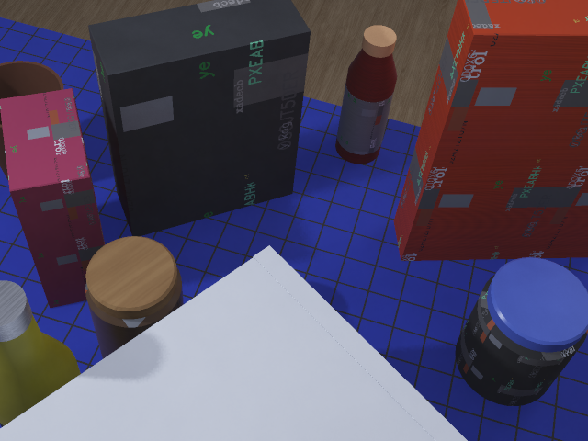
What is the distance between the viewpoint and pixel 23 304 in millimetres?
439

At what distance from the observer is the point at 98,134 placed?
2.710 feet

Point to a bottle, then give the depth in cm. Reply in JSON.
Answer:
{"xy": [367, 97], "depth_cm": 75.1}

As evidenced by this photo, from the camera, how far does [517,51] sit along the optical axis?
0.551m

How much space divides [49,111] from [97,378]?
238 mm

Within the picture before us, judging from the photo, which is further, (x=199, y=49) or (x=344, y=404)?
(x=199, y=49)

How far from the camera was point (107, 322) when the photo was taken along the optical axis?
0.570 metres

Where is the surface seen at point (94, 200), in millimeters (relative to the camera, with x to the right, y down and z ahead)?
(-153, -15, 601)

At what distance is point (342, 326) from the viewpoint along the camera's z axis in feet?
1.674

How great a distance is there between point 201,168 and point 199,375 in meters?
0.268

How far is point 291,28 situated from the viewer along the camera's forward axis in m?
0.629

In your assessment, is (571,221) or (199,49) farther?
(571,221)

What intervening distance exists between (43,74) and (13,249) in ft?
0.541

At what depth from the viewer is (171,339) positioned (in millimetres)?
496

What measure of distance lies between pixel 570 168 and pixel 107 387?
1.364ft

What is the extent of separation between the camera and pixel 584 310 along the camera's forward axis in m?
0.606

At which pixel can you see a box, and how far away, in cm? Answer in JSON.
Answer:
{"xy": [201, 107], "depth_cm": 64.9}

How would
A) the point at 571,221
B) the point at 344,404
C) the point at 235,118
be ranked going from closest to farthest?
the point at 344,404, the point at 235,118, the point at 571,221

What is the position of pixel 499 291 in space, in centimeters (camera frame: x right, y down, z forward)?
(15.9, 5.5, 61.1)
